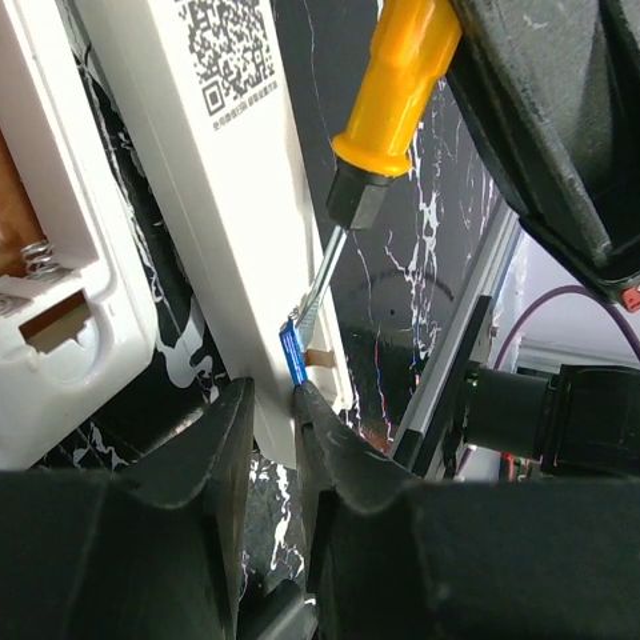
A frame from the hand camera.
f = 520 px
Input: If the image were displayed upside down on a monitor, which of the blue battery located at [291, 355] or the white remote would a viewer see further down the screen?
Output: the white remote
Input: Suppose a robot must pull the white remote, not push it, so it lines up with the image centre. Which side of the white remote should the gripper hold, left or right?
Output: right
